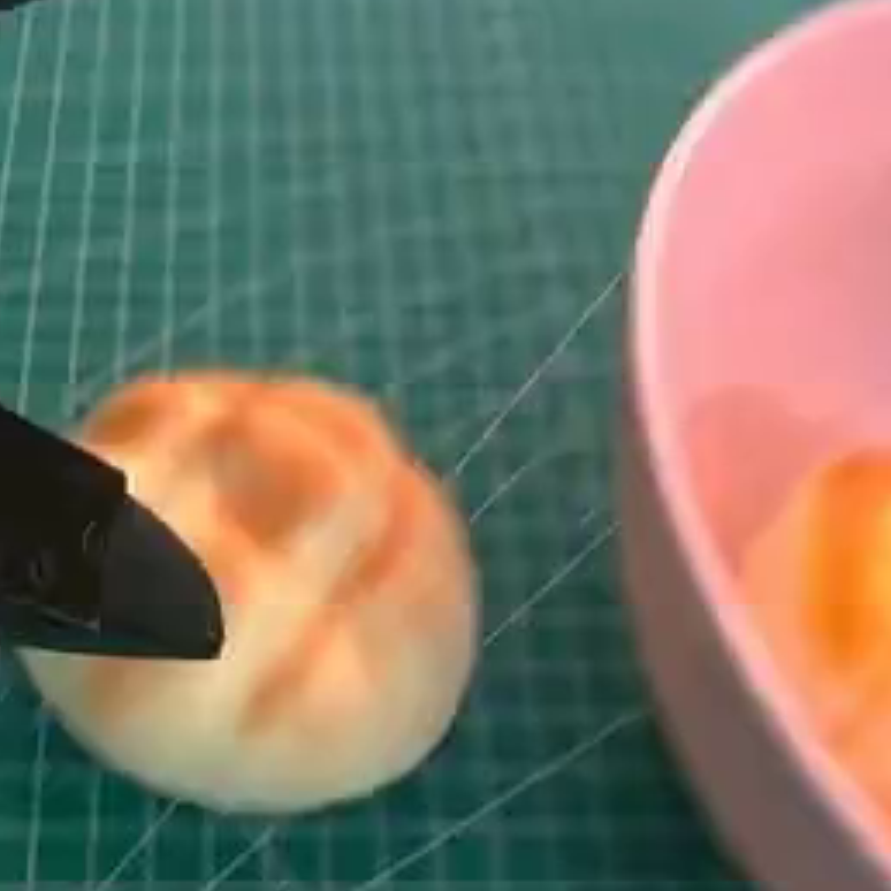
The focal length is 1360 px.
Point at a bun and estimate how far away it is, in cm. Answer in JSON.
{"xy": [264, 595], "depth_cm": 19.9}
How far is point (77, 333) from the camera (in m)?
0.289
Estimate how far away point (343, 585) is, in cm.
20.3
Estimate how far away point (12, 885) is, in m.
0.218
